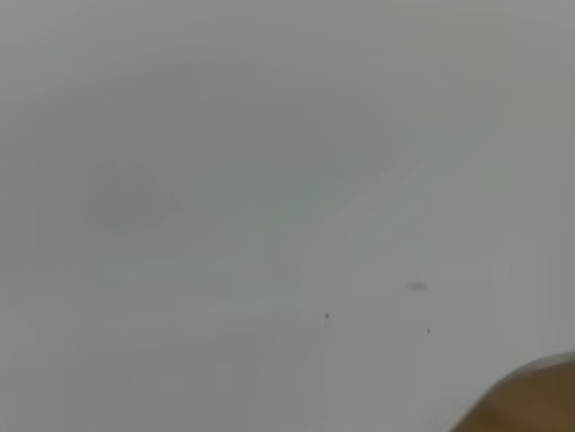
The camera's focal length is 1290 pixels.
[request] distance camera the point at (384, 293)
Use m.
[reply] 0.447 metres from the camera.
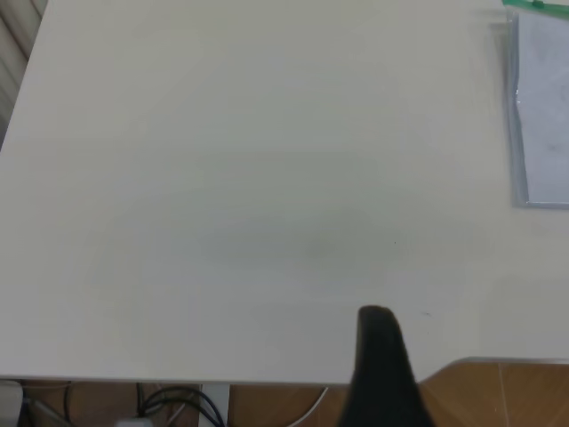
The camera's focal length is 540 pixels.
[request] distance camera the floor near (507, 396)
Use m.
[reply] 1.206 metres from the camera.
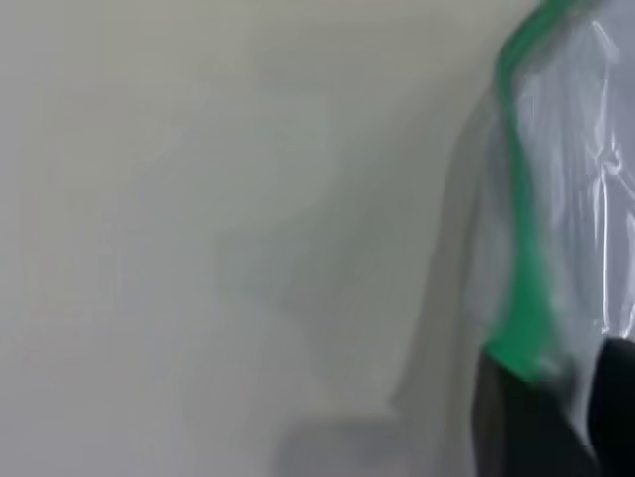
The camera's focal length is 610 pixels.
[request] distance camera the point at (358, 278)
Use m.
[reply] 0.247 metres from the camera.
